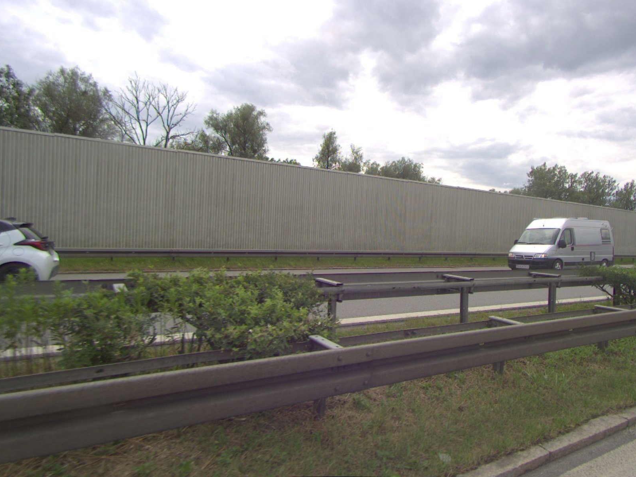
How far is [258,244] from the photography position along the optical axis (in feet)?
58.3

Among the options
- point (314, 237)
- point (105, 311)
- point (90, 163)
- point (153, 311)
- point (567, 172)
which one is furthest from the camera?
point (567, 172)

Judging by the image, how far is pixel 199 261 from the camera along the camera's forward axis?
1466 cm

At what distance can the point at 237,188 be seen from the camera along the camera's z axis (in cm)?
1724

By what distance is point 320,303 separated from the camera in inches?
133

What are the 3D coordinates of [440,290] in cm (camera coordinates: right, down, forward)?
(173, 71, 544)

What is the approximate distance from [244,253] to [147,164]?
4.98 metres

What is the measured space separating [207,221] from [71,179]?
491 centimetres

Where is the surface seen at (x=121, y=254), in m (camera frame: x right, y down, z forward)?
(-4.15, 0.32, 8.52)

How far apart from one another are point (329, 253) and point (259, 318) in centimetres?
1445

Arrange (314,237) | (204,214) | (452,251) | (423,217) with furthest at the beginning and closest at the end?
(423,217) → (452,251) → (314,237) → (204,214)

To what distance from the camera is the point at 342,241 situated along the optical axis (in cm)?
1976

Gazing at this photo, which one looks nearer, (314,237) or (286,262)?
(286,262)

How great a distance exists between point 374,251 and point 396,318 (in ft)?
42.7

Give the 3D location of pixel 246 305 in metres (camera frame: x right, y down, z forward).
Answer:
(-0.54, 0.49, 2.99)

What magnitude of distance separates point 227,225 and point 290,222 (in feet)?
9.55

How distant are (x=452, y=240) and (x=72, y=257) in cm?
2017

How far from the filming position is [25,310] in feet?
8.26

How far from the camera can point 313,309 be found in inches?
134

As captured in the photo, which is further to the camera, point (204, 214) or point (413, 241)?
point (413, 241)

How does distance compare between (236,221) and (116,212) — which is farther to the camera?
(236,221)

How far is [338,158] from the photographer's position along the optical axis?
179 feet

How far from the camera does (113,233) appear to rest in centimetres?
861
